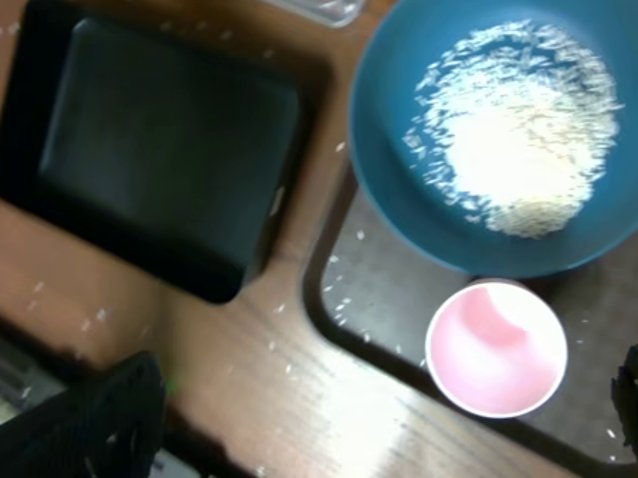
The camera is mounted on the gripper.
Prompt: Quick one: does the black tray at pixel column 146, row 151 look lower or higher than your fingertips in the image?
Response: The black tray at pixel column 146, row 151 is higher in the image.

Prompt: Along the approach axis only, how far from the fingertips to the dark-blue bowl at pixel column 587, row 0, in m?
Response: Approximately 0.25 m.

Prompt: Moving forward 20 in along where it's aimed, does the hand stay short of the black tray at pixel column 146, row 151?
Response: No

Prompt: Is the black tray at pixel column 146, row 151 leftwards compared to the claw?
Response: Yes

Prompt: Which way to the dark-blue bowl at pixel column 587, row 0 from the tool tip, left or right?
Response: From what I can see, right.

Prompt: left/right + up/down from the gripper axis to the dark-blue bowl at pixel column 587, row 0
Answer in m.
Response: Shift 0.13 m to the right and 0.08 m up.

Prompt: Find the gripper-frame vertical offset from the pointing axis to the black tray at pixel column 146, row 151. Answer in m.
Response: For the arm to point straight at the black tray at pixel column 146, row 151, its up/down shift in gripper coordinates is 0.04 m down.

